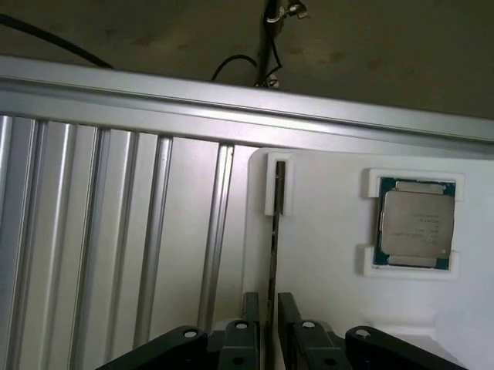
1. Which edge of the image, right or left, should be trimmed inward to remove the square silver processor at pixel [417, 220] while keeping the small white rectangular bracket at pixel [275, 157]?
Right.
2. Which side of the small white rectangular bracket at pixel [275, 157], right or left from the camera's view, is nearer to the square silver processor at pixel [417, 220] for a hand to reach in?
Right.
